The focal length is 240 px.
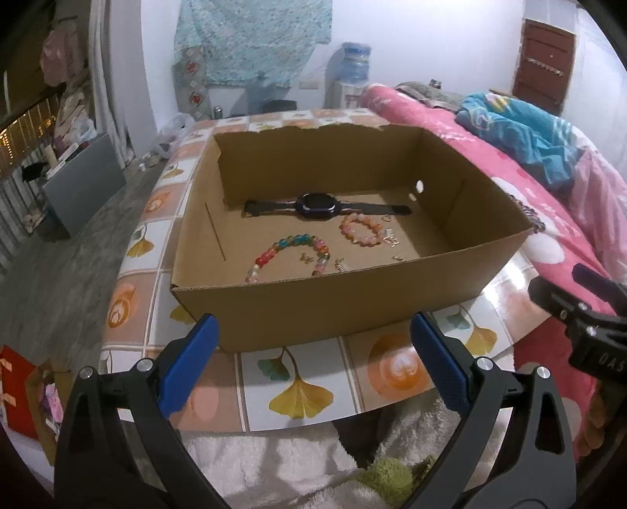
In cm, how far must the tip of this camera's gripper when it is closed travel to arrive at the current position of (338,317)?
4.6

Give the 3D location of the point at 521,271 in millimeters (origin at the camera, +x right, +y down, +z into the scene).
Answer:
(284, 30, 240)

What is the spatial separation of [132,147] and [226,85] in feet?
3.123

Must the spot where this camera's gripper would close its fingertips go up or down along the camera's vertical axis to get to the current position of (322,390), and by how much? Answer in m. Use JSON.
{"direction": "down", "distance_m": 0.083}

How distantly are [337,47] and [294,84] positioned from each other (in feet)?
1.727

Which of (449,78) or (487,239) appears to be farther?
(449,78)

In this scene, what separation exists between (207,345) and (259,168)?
0.813 ft

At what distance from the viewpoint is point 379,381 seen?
0.181 metres

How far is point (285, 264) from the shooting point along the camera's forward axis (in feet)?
0.854

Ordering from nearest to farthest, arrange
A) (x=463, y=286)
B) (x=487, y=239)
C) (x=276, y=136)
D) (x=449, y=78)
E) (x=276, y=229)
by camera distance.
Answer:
1. (x=463, y=286)
2. (x=487, y=239)
3. (x=276, y=136)
4. (x=276, y=229)
5. (x=449, y=78)

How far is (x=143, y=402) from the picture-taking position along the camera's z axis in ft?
0.150

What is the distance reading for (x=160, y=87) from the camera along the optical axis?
4.027 ft

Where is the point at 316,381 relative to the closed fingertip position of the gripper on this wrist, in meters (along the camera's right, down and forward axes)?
(0.001, 0.077, 0.050)

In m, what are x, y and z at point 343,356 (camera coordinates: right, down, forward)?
(0.024, 0.095, 0.197)

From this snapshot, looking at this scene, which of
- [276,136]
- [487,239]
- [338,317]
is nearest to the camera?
[338,317]

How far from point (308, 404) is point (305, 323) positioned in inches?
2.95

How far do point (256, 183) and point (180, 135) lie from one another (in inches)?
63.87

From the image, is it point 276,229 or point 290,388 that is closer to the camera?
point 290,388

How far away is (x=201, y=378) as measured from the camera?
0.562ft

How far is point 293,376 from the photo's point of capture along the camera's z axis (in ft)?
0.601

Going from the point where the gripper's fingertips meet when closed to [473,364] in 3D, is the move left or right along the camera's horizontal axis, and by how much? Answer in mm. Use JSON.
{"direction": "right", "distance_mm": 54}

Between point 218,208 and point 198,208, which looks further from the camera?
point 218,208

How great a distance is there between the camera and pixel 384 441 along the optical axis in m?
0.229

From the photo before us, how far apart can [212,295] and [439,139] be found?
0.322m

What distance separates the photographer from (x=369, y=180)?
345 millimetres

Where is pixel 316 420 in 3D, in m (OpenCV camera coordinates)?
(0.001, 0.139, 0.158)

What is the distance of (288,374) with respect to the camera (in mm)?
184
